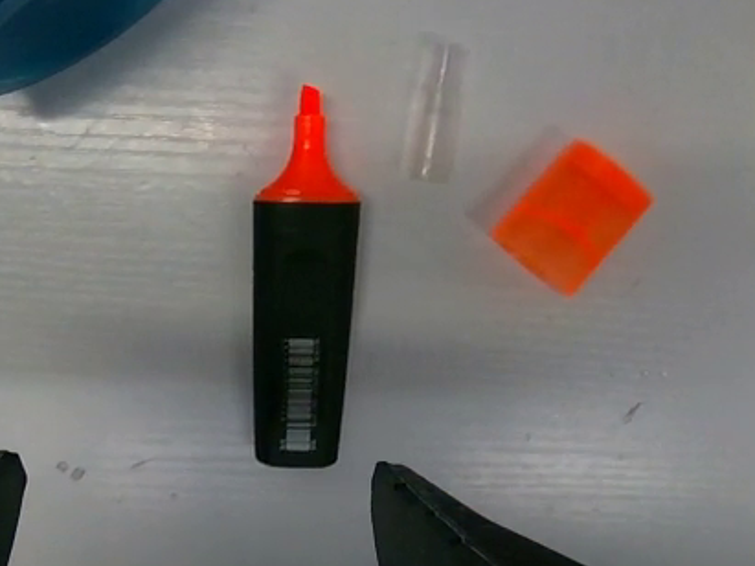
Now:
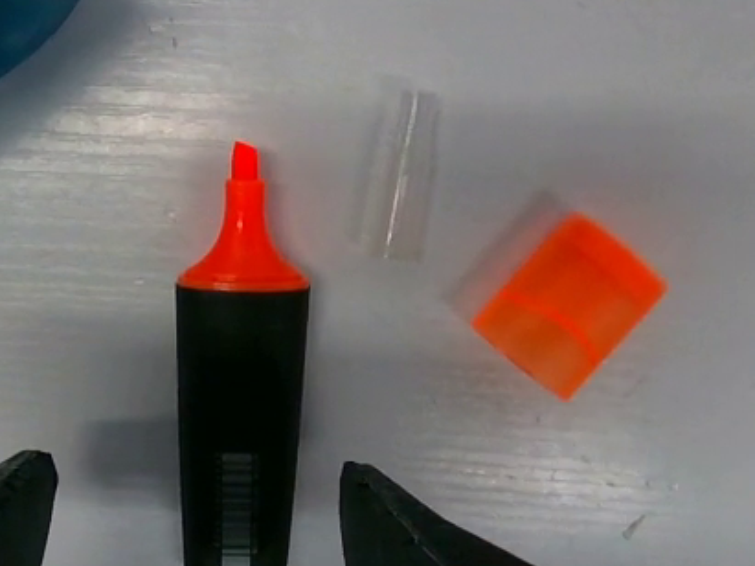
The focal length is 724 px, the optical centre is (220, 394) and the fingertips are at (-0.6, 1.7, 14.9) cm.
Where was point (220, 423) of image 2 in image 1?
[287, 313]
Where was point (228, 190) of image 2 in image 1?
[297, 123]
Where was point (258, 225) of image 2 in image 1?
[319, 151]
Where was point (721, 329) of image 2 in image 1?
[701, 237]
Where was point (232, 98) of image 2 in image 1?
[299, 52]
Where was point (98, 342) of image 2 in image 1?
[186, 253]
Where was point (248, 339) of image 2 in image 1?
[310, 242]
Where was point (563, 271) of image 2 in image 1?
[566, 187]
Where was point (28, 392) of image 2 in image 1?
[127, 296]
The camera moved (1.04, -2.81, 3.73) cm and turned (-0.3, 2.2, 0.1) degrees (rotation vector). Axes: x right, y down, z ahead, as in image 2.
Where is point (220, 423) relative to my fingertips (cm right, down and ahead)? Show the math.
In image 1: (287, 313)
Lens distortion: small
With the camera's turn undone = (287, 313) rotated by (0.3, -2.2, -0.1) degrees = (259, 309)
Parallax in y = 309 − 423 = -114 px
Pixels from centre = 309 − 394 = -85 px
Depth = (focal length × move down − pixels from centre × move ahead) / parallax = (724 × (-2.81) − (-85) × 3.73) / (-114) = (-2034.44 − (-317.05)) / (-114) = -1717.39 / (-114) = 15.1 cm
Right of the camera = (x − centre x) × depth / focal length = (220 − 220) × 15.1 / 724 = 0.0 cm
Down from the camera = (y − centre y) × depth / focal length = (423 − 394) × 15.1 / 724 = 0.6 cm
From the fingertips = (right, down, depth) − fingertips = (0.0, 0.6, 15.1) − (-0.6, 1.7, 14.9) = (0.6, -1.1, 0.2) cm
Would the fingertips close on that exact spot? maybe
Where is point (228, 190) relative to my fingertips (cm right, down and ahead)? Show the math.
In image 1: (297, 123)
Lens distortion: small
With the camera's turn undone = (297, 123) rotated by (0.3, -2.2, -0.1) degrees = (269, 119)
Parallax in y = 119 − 190 = -71 px
Pixels from centre = 119 − 394 = -275 px
Depth = (focal length × move down − pixels from centre × move ahead) / parallax = (724 × (-2.81) − (-275) × 3.73) / (-71) = (-2034.44 − (-1025.75)) / (-71) = -1008.69 / (-71) = 14.2 cm
Right of the camera = (x − centre x) × depth / focal length = (228 − 220) × 14.2 / 724 = 0.2 cm
Down from the camera = (y − centre y) × depth / focal length = (190 − 394) × 14.2 / 724 = -4.0 cm
From the fingertips = (right, down, depth) − fingertips = (0.2, -4.0, 14.2) − (-0.6, 1.7, 14.9) = (0.8, -5.7, -0.7) cm
Would the fingertips close on that exact spot? no
